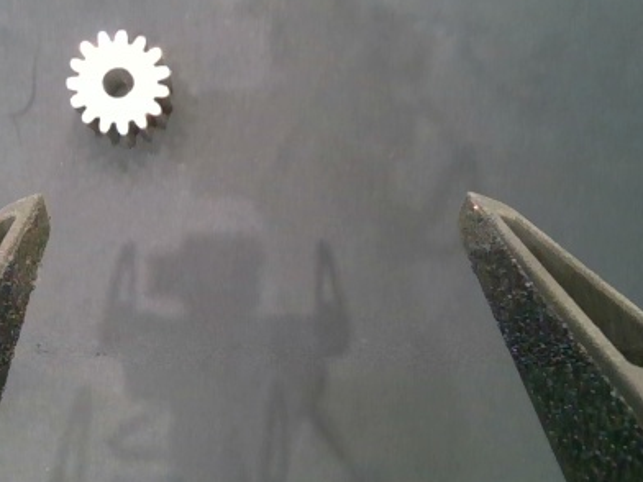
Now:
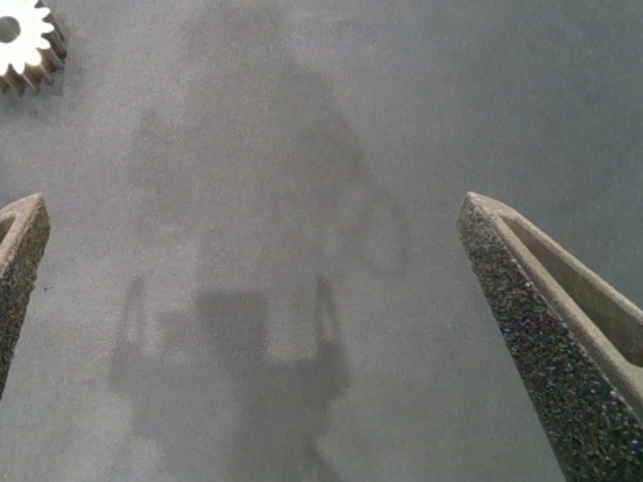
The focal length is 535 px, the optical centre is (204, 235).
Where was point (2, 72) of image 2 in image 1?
[104, 129]
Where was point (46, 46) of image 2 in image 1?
[156, 110]
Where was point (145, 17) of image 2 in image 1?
[266, 88]
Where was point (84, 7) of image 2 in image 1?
[202, 61]
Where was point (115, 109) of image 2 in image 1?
[211, 183]
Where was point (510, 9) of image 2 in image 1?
out of view
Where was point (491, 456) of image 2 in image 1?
out of view
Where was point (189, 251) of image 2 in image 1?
[254, 352]
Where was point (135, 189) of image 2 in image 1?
[213, 274]
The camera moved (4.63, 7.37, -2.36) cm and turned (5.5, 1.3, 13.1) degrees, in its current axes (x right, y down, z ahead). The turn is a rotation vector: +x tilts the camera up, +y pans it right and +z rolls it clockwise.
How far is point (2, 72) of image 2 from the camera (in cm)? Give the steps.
Same point in image 1: (104, 129)
Lens distortion: small
Corrected for the turn = (104, 129) rotated by (-5.5, -1.3, -13.1) degrees = (77, 207)
Parallax in y = 207 − 72 = 135 px
Pixels from centre = 207 − 235 = -28 px
Depth = (focal length × move down − pixels from centre × move ahead) / parallax = (535 × 7.37 − (-28) × (-2.36)) / 135 = (3942.95 − 66.08) / 135 = 3876.87 / 135 = 28.7 cm
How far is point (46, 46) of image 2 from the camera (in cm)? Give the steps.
Same point in image 1: (156, 110)
Lens distortion: small
Corrected for the turn = (156, 110) rotated by (-5.5, -1.3, -13.1) degrees = (124, 178)
Parallax in y = 178 − 46 = 132 px
Pixels from centre = 178 − 235 = -57 px
Depth = (focal length × move down − pixels from centre × move ahead) / parallax = (535 × 7.37 − (-57) × (-2.36)) / 132 = (3942.95 − 134.52) / 132 = 3808.43 / 132 = 28.9 cm
